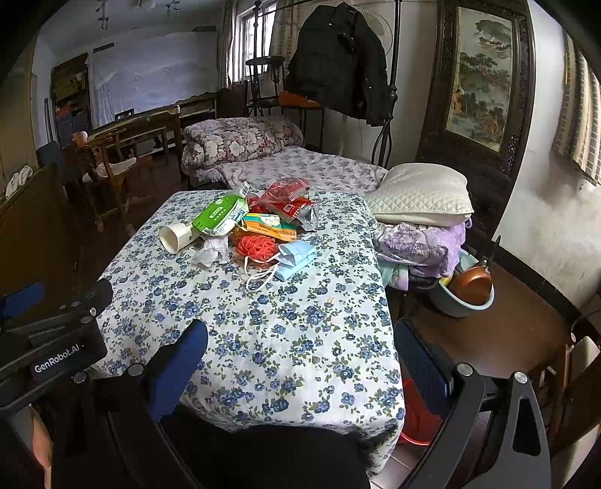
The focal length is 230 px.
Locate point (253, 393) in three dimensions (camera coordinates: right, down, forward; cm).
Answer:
(-5.0, 14.1, 20.6)

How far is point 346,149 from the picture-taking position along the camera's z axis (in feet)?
5.276

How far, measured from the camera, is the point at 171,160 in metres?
2.446

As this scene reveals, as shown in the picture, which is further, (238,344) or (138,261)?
(138,261)

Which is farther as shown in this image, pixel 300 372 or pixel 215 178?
pixel 215 178

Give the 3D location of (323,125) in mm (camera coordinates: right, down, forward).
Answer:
(184, -1125, 1770)

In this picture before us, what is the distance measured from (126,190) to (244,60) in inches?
92.91

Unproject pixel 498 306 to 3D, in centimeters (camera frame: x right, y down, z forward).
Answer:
(107.3, 27.4, 90.5)

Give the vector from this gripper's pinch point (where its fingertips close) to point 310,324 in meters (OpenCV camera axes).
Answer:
(0.009, 0.046, 0.146)

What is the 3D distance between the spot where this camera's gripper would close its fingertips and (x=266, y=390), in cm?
13.5

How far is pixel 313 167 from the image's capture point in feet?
4.311

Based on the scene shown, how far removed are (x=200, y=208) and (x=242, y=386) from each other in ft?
1.343

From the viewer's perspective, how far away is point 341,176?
1195mm

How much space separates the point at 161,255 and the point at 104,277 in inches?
4.94

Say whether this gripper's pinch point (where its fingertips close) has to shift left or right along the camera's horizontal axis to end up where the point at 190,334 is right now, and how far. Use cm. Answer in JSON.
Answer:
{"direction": "left", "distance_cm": 5.4}

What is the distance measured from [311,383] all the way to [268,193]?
0.947 ft

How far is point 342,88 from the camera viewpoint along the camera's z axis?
983 mm

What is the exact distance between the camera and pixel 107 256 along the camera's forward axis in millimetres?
1067

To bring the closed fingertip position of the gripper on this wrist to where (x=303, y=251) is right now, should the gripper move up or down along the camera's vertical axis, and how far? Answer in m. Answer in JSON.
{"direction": "up", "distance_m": 0.044}

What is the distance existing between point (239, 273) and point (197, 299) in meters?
0.075

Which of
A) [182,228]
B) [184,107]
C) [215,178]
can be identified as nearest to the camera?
[182,228]

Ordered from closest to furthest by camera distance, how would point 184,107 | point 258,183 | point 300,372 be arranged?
point 300,372 < point 258,183 < point 184,107

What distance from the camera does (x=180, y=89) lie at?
2.320 metres

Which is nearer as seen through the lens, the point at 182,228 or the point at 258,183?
the point at 182,228

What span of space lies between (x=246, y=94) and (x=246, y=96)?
0.086 ft

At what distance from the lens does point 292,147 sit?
5.115ft

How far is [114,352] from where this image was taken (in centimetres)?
21.2
